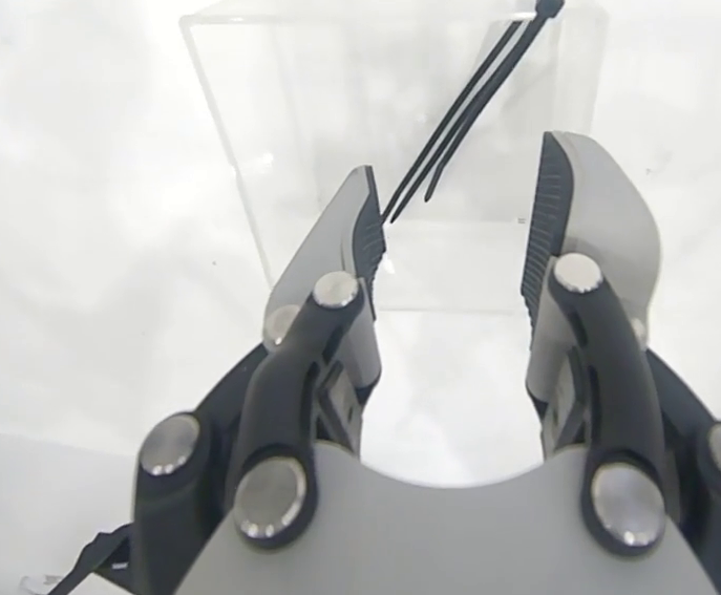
Looking through the camera, the spot at <175, 35> is about 14.6 cm away.
Of the spot at <566, 293> and the spot at <134, 434>, the more distant from the viewpoint is the spot at <134, 434>.
Measured from the camera, the spot at <223, 145> is 17.4 cm away.
The 3D distance between the spot at <134, 434> and the spot at <555, 546> comes to 30.9 cm.
Along the camera's viewing axis, the spot at <555, 546> is 7.3 cm out.
From the camera's viewpoint, the closer of the spot at <390, 330> and the spot at <431, 406> is the spot at <390, 330>.
